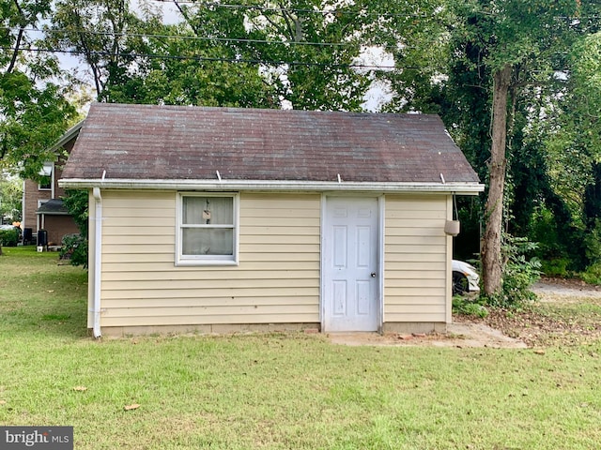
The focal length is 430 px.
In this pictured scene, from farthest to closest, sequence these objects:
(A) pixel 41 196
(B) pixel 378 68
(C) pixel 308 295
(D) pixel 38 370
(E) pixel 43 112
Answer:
(A) pixel 41 196 > (E) pixel 43 112 > (B) pixel 378 68 > (C) pixel 308 295 > (D) pixel 38 370

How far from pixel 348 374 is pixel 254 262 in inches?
95.8

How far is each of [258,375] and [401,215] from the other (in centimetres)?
347

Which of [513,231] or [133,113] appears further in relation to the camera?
[513,231]

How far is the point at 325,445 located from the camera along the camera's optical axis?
3.25 metres

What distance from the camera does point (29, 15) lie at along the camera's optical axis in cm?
1878

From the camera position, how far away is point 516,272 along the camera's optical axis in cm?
873

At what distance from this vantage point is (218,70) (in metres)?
14.6

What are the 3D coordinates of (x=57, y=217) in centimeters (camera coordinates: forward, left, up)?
(2345, 1336, 44)

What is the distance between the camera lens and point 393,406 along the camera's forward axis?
3.98 meters

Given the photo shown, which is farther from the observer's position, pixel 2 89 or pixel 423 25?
pixel 2 89

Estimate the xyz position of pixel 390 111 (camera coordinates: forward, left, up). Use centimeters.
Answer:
(1510, -318, 404)

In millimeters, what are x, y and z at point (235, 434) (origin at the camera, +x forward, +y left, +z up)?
(3414, 523, -1681)

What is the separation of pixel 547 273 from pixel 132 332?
13.2 metres

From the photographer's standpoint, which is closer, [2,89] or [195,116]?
[195,116]

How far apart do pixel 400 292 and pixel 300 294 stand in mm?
1616

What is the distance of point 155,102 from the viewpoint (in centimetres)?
1625

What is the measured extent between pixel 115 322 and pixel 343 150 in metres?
4.51

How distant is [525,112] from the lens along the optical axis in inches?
471

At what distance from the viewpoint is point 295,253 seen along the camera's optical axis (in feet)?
21.9

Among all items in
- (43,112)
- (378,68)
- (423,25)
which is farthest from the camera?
(43,112)

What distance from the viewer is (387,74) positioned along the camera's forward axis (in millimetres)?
14945

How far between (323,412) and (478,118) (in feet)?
31.9
